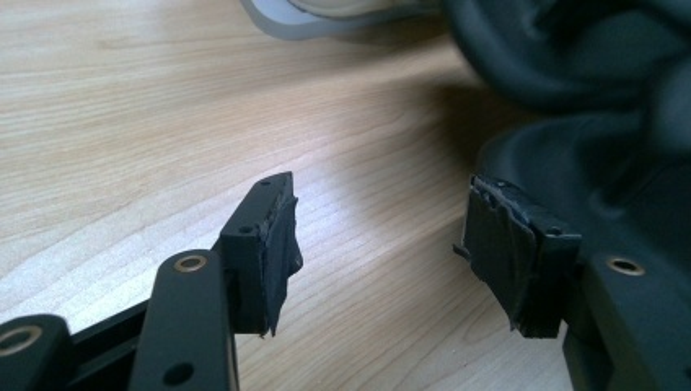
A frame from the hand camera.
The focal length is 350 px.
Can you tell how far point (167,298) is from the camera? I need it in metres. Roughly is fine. Depth: 0.06 metres.
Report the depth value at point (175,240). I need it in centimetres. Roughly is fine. Estimated at 16 centimetres.
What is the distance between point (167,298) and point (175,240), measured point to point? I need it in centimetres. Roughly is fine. approx 11 centimetres
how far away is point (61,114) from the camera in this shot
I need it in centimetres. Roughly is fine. That's 16 centimetres.
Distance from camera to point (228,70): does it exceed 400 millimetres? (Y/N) N.
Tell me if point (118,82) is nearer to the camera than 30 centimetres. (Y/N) Y.
